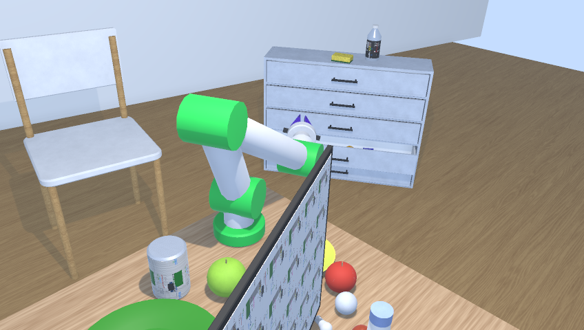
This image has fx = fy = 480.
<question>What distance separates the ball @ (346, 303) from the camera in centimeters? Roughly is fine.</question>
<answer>Around 89 centimeters.</answer>
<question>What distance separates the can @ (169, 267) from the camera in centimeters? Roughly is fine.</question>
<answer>Around 89 centimeters.</answer>
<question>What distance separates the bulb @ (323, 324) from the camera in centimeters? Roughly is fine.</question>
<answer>Around 87 centimeters.</answer>
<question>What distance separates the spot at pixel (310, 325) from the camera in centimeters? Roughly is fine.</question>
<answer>Around 77 centimeters.</answer>
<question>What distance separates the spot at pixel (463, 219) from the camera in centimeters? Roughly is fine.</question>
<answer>Around 230 centimeters.</answer>
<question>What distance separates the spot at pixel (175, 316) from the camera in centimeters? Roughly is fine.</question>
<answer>Around 89 centimeters.</answer>
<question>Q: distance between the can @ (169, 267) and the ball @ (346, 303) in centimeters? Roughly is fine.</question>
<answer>Around 34 centimeters.</answer>
